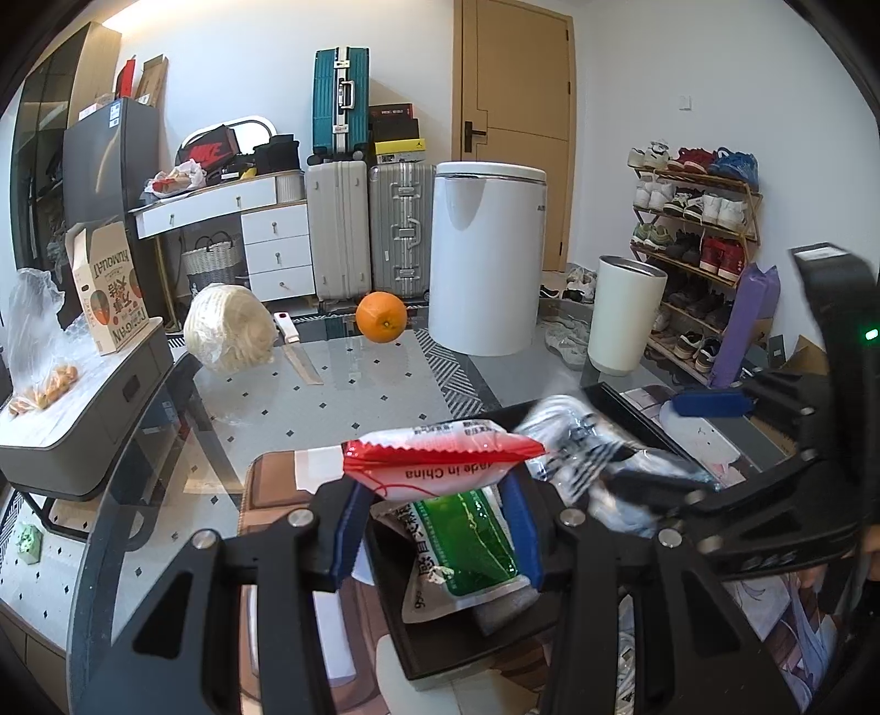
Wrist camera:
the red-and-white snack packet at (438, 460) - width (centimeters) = 2
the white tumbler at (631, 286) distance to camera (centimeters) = 30
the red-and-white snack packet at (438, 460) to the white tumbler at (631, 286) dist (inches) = 12
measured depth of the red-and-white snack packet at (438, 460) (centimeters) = 9
